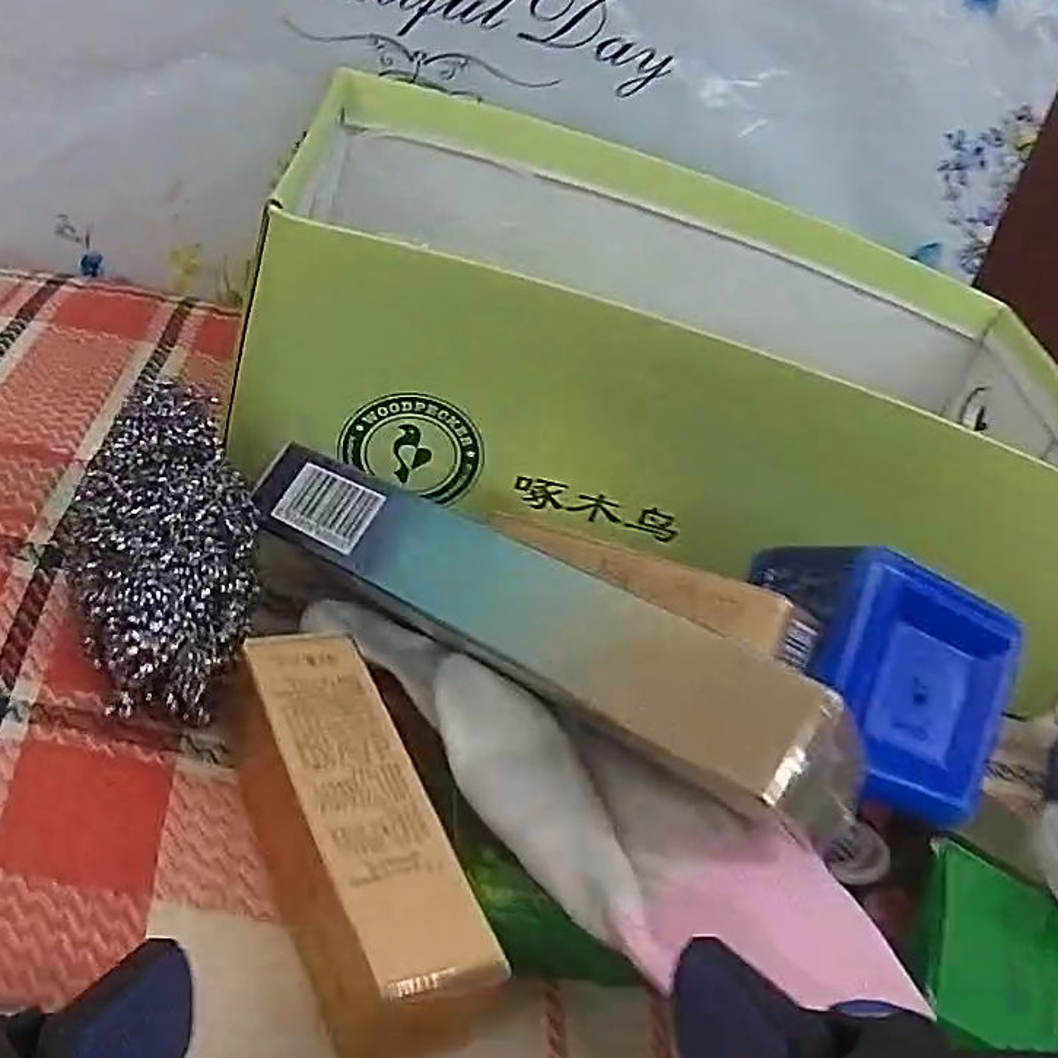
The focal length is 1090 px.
[request] The steel-wool scourer — how wide is it in reality?
A) 0.09 m
B) 0.02 m
C) 0.04 m
D) 0.01 m
[reply] C
[request] distance camera the open light-green cardboard box
A) 0.15 m
B) 0.08 m
C) 0.26 m
[reply] C
[request] Which of the steel-wool scourer and the orange rectangular carton is at the front, depth-wise?
A) the orange rectangular carton
B) the steel-wool scourer
[reply] A
